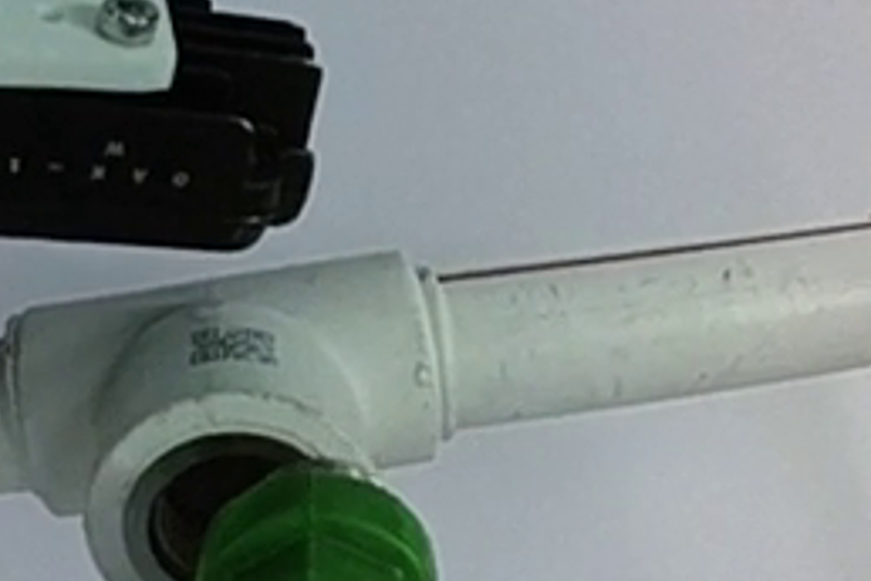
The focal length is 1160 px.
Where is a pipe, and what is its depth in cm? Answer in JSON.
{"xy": [602, 332], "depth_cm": 17.7}
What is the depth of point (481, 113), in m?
0.617
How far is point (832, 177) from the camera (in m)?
0.618
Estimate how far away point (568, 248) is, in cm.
60.5
